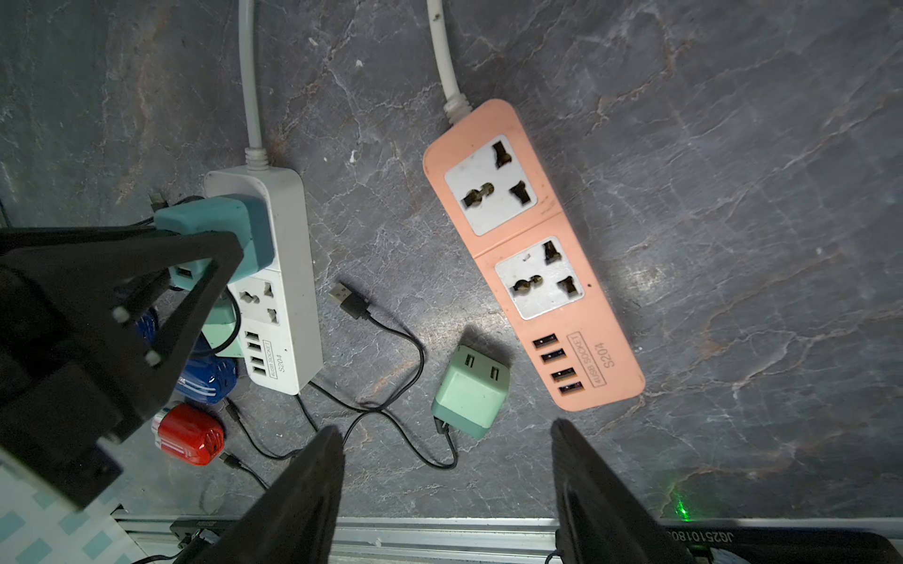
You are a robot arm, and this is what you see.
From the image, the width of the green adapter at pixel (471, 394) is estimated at 40 millimeters.
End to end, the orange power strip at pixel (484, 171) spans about 159 millimeters.
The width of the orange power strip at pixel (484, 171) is 48 millimeters.
